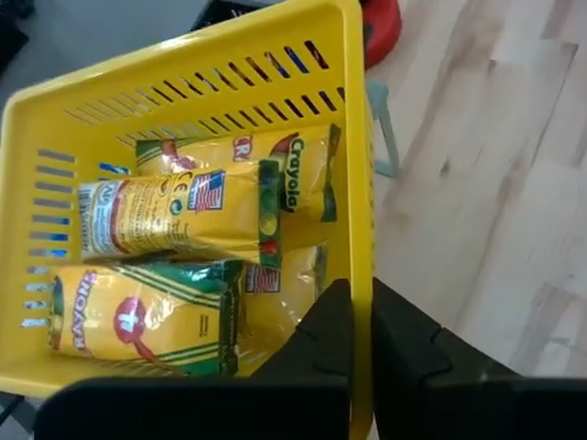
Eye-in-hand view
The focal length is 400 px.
Input: Give me the range from the camera to the yellow basket near (110, 110). Answer in mm. Roughly is fine. Answer in JSON.
Output: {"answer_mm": 176}
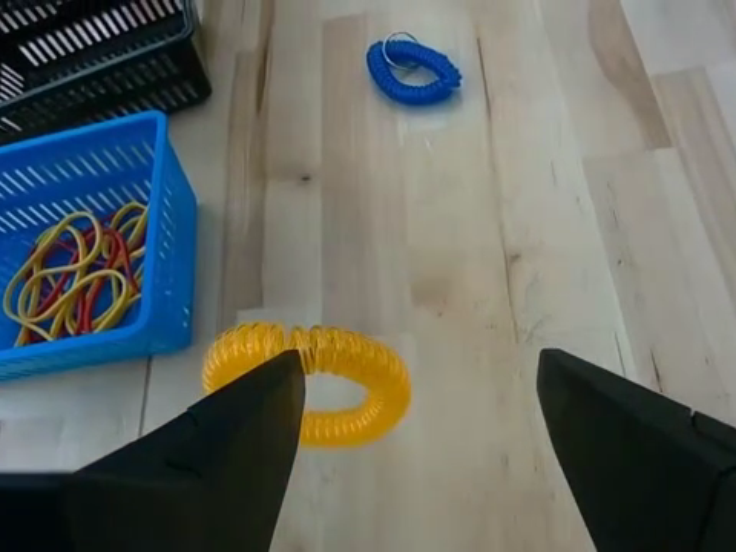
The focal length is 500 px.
Input: Give me the range from the camera to the spot at pixel (158, 183). Answer in mm. Roughly is fine. Answer in JSON.
Output: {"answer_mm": 216}
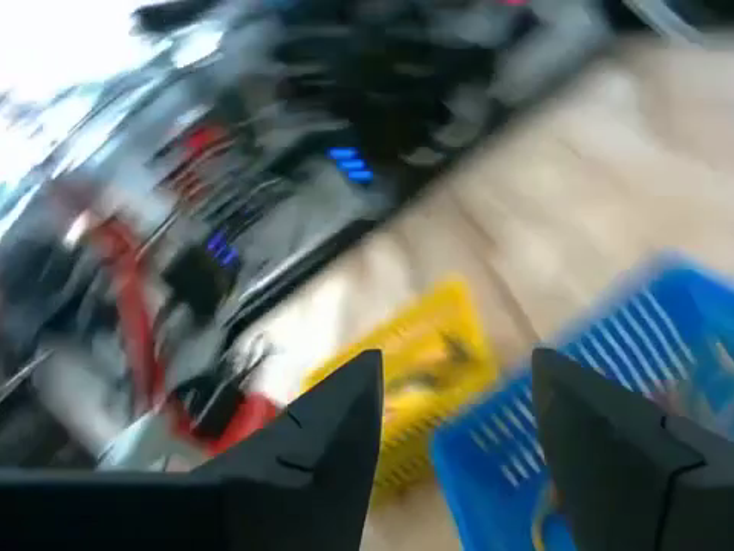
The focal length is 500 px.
Input: Give me the range from the camera to the blue basket near (685, 381). Answer in mm. Roughly is fine. Answer in JSON.
Output: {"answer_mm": 234}
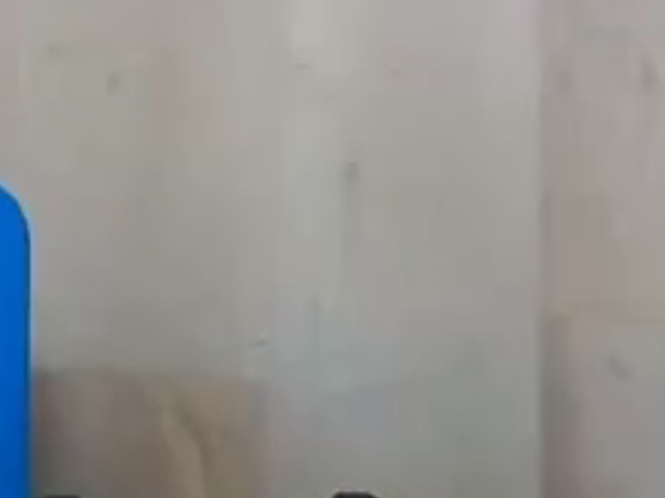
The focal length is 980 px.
Input: Give me the range from the camera to the spot at pixel (149, 73). Answer in mm. Roughly is fine. Answer in JSON.
Output: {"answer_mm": 177}
